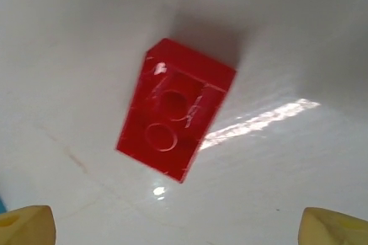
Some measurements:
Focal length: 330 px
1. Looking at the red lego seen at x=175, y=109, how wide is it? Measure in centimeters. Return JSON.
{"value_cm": 3.0}
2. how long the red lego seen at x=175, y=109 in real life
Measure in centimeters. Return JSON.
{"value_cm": 5.0}
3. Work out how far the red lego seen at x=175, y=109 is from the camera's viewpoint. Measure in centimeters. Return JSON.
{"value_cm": 12.1}
